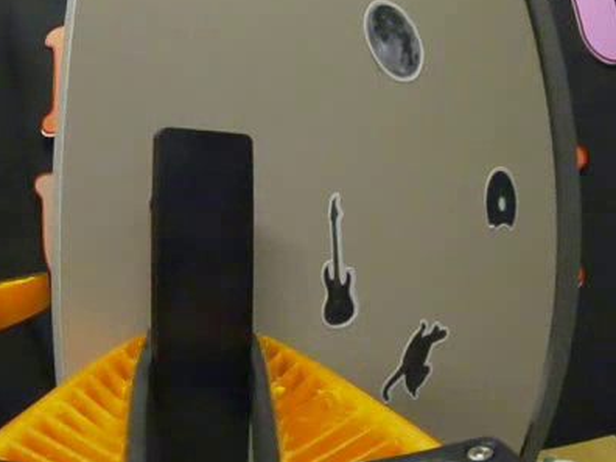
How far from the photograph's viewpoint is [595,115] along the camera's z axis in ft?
2.519

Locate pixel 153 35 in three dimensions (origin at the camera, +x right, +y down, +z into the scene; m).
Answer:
(-0.048, -0.070, 0.141)

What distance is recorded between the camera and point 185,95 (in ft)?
0.488

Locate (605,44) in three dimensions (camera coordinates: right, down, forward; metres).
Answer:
(0.568, -0.328, 0.740)

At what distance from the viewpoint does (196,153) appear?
0.131 metres

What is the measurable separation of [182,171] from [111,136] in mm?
31

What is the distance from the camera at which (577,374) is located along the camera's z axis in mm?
815

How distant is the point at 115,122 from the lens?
0.457 feet

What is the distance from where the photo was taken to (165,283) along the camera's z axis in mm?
125

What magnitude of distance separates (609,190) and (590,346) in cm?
31.6

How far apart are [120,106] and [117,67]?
0.014 metres

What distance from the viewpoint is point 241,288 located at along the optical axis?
5.27 inches

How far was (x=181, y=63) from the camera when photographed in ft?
0.484

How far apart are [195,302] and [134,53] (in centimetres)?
8.8

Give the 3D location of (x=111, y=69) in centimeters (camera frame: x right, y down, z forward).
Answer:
(-6.0, -5.5, 13.6)

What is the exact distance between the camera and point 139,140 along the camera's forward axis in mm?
143

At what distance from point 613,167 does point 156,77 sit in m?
0.867
